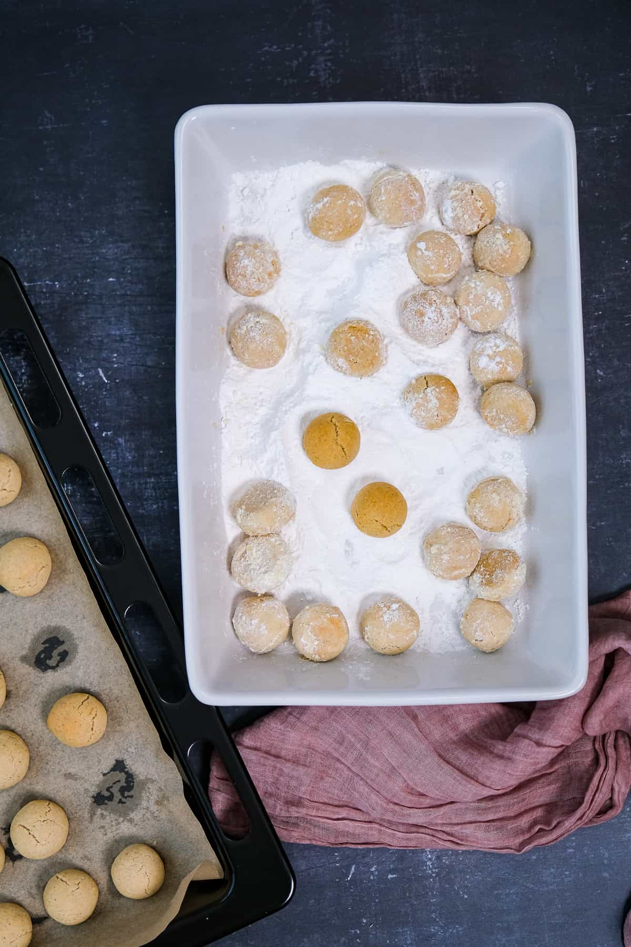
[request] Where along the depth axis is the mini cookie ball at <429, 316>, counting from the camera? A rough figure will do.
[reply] Roughly 59 cm from the viewpoint.
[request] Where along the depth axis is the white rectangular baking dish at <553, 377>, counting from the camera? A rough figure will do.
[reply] Roughly 59 cm from the viewpoint.
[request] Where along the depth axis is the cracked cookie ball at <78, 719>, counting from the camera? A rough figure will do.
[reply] Roughly 60 cm from the viewpoint.
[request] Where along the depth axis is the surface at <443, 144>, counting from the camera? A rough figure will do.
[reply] Roughly 60 cm from the viewpoint.
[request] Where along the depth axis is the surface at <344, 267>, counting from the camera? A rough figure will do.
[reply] Roughly 61 cm from the viewpoint.
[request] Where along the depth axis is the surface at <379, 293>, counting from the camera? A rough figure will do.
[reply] Roughly 61 cm from the viewpoint.
